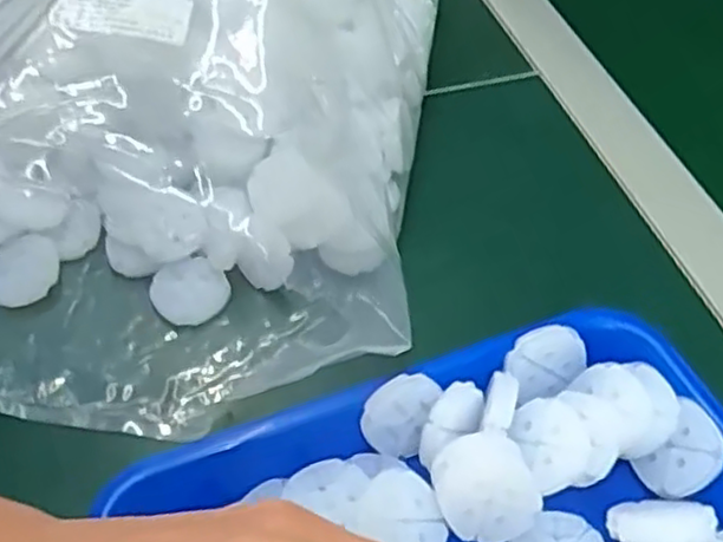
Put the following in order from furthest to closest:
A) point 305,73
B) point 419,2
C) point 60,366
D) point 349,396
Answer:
point 419,2
point 305,73
point 60,366
point 349,396

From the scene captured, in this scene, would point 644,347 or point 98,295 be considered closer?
point 644,347

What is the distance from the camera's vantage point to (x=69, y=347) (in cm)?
36.6

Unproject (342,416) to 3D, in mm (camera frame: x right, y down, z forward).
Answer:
(-8, 58, 324)

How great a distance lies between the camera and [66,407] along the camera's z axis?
13.74 inches

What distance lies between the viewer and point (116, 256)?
39.8cm

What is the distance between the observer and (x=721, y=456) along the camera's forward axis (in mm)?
313

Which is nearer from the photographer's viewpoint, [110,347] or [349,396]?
[349,396]

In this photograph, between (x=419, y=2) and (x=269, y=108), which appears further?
(x=419, y=2)

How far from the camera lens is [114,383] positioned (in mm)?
354

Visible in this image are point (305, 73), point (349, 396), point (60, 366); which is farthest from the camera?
point (305, 73)

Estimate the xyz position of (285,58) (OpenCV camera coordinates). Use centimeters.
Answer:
(-3.8, -10.5, 39.6)

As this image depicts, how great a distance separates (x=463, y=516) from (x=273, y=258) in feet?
0.50

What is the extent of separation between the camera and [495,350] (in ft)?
1.10

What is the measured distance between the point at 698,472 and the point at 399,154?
0.645ft

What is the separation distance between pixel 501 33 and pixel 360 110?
0.15m

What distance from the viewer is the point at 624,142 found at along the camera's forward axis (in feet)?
1.78

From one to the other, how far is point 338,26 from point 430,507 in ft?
0.80

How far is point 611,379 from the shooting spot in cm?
33.6

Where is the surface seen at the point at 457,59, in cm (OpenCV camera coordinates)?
(5.7, -12.8, 49.2)

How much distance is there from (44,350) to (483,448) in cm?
20.4

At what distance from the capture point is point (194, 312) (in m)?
0.38

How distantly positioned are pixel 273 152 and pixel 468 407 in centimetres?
15.6
